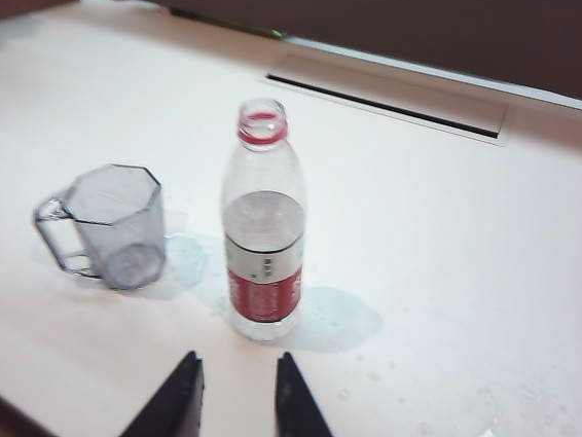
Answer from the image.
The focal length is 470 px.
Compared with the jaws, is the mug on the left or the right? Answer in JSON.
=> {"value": "left"}
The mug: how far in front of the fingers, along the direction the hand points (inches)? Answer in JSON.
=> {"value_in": 11.9}
